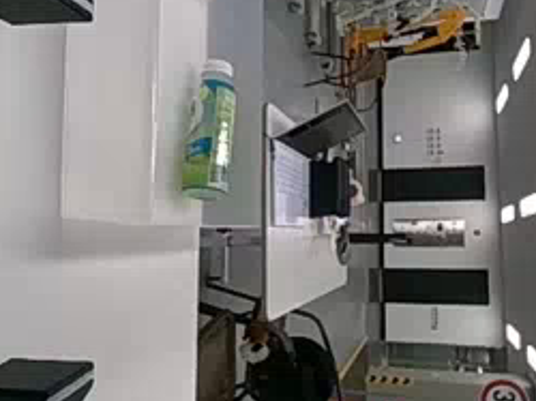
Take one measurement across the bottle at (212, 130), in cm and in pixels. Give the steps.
Real span ~ 5.1 cm
Edge pixels: (191, 128), (232, 132)
Span in the image = sqrt((232 - 191)**2 + (132 - 128)**2) = 41 px
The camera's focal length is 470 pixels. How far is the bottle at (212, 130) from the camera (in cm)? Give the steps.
Distance from the camera = focal length * real span / span in the image = 470 * 5.1 / 41 = 58.5 cm
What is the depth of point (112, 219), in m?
0.37
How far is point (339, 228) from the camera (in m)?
2.10
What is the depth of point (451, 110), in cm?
717.8
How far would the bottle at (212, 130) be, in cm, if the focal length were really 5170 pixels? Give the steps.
Distance from the camera = focal length * real span / span in the image = 5170 * 5.1 / 41 = 643.1 cm
